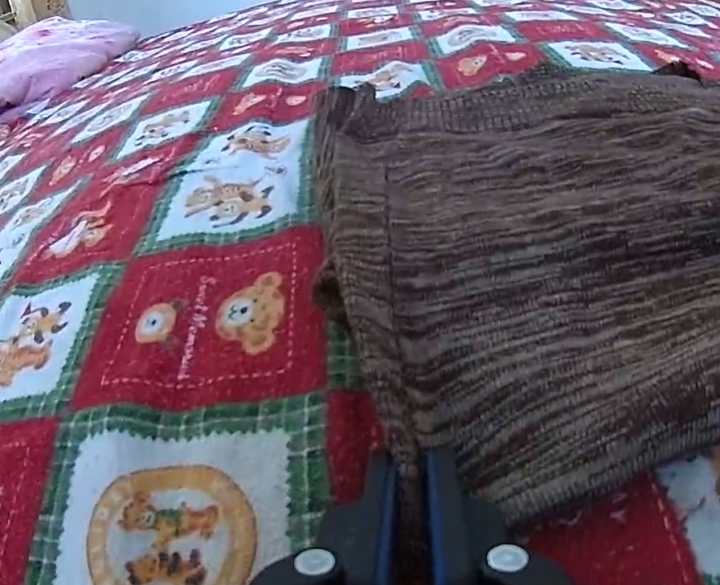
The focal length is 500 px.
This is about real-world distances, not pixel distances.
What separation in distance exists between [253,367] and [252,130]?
0.227 metres

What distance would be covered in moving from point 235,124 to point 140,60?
688mm

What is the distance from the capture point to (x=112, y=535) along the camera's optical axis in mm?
112

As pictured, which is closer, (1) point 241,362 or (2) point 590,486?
(2) point 590,486

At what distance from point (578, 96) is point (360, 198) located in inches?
6.05

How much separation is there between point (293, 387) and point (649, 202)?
0.144 metres

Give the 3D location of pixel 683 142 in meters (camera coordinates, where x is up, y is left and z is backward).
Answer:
(0.077, -0.152, -0.191)

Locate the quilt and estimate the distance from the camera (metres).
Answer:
[198, 308], 0.185 metres

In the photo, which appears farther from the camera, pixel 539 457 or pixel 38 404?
pixel 38 404

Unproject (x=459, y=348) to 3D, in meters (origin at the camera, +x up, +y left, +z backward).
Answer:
(-0.015, -0.027, -0.132)

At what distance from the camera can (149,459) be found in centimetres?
13.2

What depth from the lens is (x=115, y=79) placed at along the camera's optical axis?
27.78 inches

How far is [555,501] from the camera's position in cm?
9.6

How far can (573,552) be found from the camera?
91mm

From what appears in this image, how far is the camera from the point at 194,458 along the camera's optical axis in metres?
0.131

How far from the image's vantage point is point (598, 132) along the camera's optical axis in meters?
0.211

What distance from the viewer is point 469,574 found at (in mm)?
69

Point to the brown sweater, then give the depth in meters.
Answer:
(624, 276), 0.142 meters

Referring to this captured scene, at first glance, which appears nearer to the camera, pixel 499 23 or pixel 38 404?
pixel 38 404
